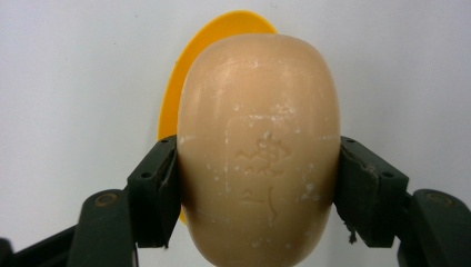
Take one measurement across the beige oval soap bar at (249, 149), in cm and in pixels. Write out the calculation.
True size ~ 5.6 cm
Edge pixels: (178, 149), (339, 149)
Apparent size = 339 - 178 = 161 px
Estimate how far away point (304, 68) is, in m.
0.076
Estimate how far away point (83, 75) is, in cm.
21.3
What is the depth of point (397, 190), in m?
0.066
